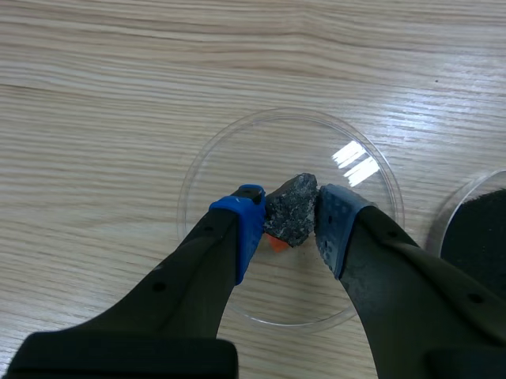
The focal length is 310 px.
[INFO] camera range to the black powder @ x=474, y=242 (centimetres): 13
